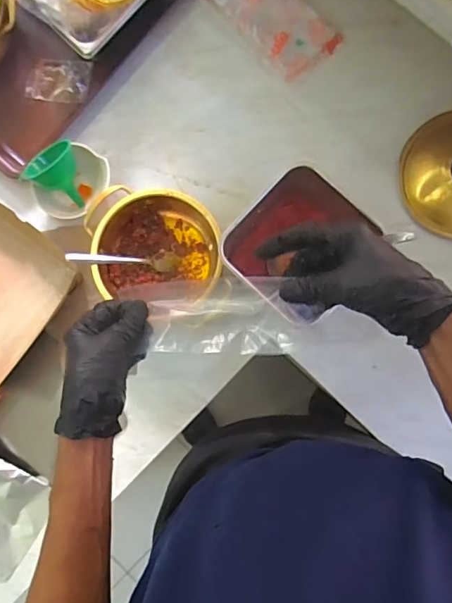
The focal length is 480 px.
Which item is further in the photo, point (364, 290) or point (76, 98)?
point (76, 98)

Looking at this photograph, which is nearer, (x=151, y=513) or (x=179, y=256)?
(x=151, y=513)

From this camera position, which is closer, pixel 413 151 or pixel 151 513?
pixel 151 513

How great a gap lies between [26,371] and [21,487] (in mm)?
172

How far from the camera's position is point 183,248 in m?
0.700

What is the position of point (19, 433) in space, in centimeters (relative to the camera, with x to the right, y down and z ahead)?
(-32.2, 20.6, 70.1)

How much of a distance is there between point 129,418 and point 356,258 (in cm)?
42.2

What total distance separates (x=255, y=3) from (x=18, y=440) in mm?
734

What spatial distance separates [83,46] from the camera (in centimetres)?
67.9

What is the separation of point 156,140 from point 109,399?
44.8 cm

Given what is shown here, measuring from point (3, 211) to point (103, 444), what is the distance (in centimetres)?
42.8

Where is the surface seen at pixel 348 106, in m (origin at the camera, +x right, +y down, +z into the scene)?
(0.172, -0.276, 0.737)

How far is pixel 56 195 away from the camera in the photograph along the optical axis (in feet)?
2.349

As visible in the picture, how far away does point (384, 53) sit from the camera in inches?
29.04

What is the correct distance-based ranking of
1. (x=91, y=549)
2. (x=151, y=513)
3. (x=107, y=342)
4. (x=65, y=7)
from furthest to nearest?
(x=65, y=7)
(x=151, y=513)
(x=107, y=342)
(x=91, y=549)

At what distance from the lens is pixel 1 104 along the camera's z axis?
750 millimetres

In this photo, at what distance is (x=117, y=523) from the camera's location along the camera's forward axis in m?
0.552

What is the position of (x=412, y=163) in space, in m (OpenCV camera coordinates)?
(0.254, -0.187, 0.709)

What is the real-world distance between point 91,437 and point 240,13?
642 mm

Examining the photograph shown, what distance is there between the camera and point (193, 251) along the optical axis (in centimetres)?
70.0

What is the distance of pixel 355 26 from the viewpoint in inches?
29.18

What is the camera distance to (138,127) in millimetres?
732

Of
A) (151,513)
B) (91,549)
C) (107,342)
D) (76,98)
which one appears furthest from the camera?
(76,98)
